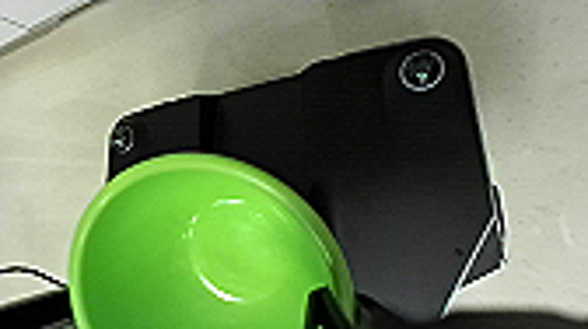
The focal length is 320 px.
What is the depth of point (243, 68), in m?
0.853
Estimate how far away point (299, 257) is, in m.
0.169
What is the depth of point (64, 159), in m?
1.115
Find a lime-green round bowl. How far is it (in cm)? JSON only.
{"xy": [204, 250], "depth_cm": 17.8}
